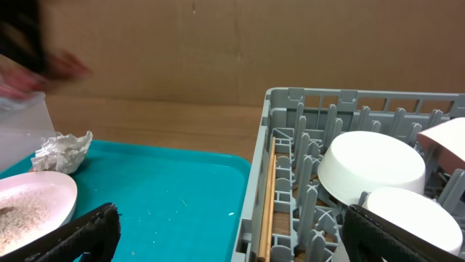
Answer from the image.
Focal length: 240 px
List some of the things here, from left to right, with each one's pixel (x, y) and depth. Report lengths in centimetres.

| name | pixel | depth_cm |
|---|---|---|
| translucent plastic container | [23, 124] | 42.0 |
| pink plate | [33, 205] | 32.4 |
| crumpled plastic wrap | [62, 153] | 37.6 |
| teal tray | [174, 205] | 33.0 |
| wooden chopstick | [264, 234] | 23.6 |
| gray plastic dish rack | [304, 123] | 41.9 |
| white bowl | [356, 162] | 25.9 |
| white bowl | [421, 216] | 16.3 |
| pink plate | [448, 136] | 26.2 |

